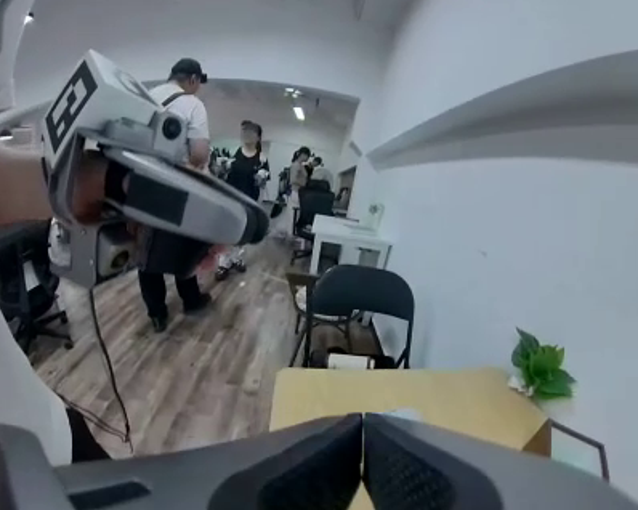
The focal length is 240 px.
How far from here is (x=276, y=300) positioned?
7.764ft

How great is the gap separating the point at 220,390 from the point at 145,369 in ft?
1.772

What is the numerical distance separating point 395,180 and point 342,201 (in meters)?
2.616

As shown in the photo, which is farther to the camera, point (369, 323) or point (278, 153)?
point (278, 153)

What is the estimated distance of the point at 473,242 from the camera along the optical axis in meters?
0.827

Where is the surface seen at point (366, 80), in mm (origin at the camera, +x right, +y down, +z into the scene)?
(504, -2206, 2762)

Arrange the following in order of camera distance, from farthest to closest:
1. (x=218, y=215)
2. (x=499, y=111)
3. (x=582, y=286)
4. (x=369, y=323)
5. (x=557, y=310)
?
(x=369, y=323) → (x=499, y=111) → (x=557, y=310) → (x=582, y=286) → (x=218, y=215)

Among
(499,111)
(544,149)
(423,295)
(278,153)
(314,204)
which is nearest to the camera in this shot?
(544,149)

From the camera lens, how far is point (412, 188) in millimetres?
1598

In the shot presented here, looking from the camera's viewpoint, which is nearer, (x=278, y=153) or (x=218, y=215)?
(x=218, y=215)

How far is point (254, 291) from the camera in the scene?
8.236ft

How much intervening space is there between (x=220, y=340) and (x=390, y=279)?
1.327 metres

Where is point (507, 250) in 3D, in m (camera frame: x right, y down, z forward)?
(0.593, -0.033, 0.634)

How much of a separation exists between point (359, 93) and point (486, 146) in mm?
2533

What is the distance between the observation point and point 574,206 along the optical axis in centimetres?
40.6

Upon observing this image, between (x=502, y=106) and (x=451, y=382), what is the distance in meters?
0.900

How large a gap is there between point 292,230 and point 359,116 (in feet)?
5.927

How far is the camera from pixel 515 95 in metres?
0.533

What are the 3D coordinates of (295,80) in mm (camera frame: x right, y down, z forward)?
(-347, -2143, 2786)

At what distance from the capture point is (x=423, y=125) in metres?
1.189

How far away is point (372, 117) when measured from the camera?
2.890 metres

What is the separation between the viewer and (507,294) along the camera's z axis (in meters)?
0.598

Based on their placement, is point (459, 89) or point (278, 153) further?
point (278, 153)
